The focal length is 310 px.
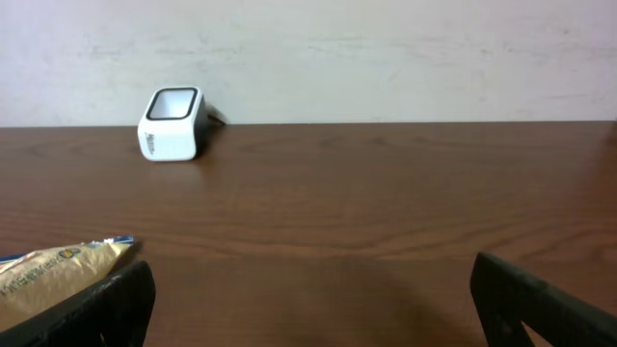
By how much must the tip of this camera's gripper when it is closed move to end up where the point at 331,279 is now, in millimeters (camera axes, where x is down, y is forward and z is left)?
(65, 197, -24)

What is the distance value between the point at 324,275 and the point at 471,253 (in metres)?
0.150

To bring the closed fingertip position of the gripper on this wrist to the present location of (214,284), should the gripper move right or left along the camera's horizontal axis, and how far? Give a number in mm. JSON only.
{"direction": "left", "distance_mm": 85}

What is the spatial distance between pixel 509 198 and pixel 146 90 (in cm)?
62.2

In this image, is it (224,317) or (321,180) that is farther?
(321,180)

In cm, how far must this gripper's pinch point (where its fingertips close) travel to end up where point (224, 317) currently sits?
20.1

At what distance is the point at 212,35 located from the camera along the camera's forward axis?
53.6cm

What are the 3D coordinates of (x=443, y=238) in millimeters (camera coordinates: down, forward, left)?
(70, 331, -147)

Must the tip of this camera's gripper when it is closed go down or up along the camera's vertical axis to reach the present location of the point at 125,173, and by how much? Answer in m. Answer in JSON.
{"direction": "up", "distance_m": 0.034}

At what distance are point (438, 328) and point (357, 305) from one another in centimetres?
6.5

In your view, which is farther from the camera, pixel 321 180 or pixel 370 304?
pixel 321 180

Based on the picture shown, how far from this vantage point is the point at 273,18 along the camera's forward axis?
519 millimetres

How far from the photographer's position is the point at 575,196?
0.385m

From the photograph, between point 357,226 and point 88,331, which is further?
point 357,226

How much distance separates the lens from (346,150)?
51.0 cm

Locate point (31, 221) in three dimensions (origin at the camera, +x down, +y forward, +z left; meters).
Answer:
(0.061, 0.384, 0.340)

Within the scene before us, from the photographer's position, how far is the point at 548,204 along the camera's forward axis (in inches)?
14.65

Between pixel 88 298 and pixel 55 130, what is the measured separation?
2.413 ft

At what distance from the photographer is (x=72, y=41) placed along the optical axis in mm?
552

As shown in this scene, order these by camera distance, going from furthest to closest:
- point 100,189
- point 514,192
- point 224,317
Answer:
point 100,189
point 514,192
point 224,317

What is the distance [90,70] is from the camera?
1.891 feet

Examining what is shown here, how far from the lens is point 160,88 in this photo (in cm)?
58.7

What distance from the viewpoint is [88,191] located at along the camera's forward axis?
435mm

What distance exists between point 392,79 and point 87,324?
0.570 metres

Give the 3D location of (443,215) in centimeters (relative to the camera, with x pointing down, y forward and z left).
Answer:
(5.0, 36.3, -16.1)

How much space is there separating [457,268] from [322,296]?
0.132 m

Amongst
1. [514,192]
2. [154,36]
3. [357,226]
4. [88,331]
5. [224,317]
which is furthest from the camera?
[154,36]
